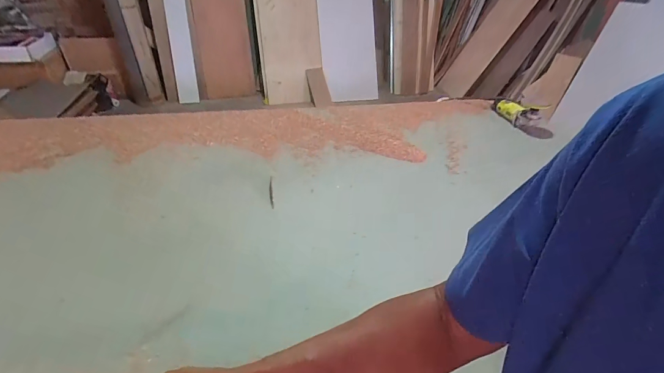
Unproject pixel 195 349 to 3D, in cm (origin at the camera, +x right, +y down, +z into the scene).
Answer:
(-23.7, 28.2, 59.9)

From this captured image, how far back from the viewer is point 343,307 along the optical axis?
27.03 inches

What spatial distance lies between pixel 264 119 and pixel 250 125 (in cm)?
6.9

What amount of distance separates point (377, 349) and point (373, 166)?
78.9 cm

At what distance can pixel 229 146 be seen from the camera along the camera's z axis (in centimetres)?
119.5

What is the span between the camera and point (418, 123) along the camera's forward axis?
1.38 meters

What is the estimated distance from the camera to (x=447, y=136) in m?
1.28

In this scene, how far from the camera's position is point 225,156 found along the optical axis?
111.9 cm

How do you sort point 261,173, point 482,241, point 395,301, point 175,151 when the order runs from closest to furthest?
point 482,241 → point 395,301 → point 261,173 → point 175,151

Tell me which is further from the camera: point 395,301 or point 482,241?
point 395,301

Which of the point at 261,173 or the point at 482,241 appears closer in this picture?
the point at 482,241

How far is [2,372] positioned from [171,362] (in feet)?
0.93

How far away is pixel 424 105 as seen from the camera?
1.50 metres

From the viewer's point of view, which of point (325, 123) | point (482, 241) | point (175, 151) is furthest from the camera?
point (325, 123)

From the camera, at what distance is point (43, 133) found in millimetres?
1230

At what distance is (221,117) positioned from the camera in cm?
131.6

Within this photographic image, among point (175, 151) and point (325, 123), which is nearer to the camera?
point (175, 151)

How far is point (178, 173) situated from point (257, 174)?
220 mm

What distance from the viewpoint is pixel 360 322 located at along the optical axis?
389 mm

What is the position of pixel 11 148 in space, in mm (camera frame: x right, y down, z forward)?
(-1111, -130, 1199)

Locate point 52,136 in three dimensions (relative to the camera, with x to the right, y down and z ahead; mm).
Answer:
(-984, -176, 1220)

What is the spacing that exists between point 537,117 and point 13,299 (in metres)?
1.60

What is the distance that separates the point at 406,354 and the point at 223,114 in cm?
117.9
